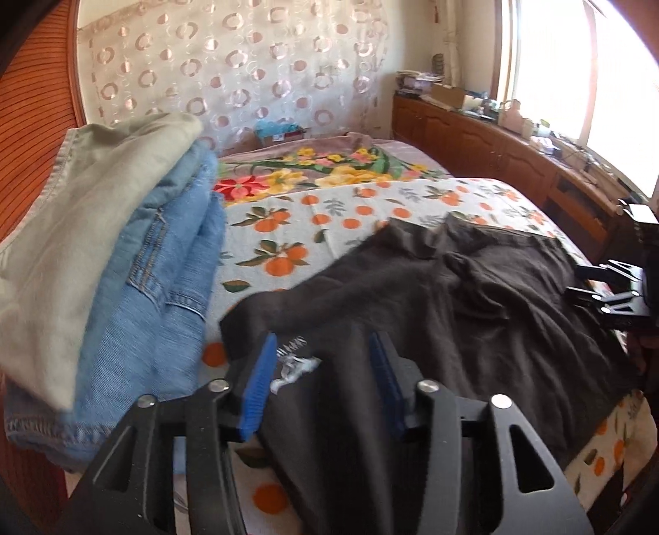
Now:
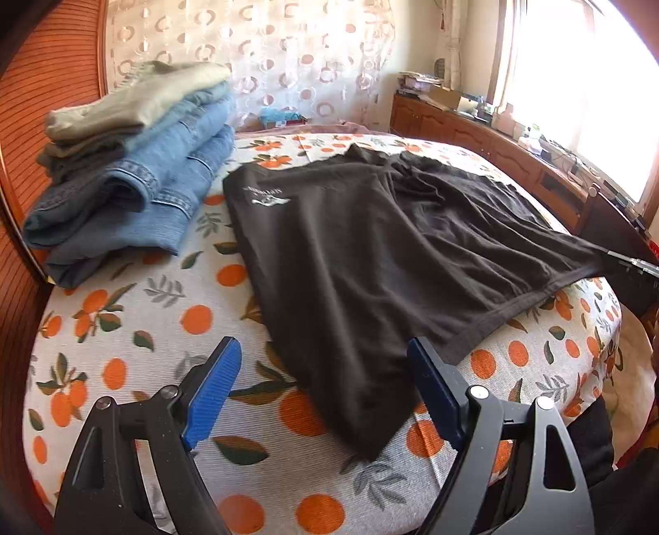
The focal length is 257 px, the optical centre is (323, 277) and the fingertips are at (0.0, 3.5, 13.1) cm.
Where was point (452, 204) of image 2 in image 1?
[516, 325]
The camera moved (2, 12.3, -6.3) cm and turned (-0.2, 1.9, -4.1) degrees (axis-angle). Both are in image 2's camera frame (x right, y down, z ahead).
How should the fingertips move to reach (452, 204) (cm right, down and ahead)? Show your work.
In image 1: (516, 325)
Lens distortion: too large to triangulate
Depth by eye ~ 22.6 cm
Right of the camera ~ 12.9 cm
Down from the camera ~ -7.3 cm
Offset = (right, down, depth) - fingertips = (12.9, -7.3, 22.6) - (0.0, 3.5, 13.1) = (12.9, -10.8, 9.5) cm
Between the fingers? no
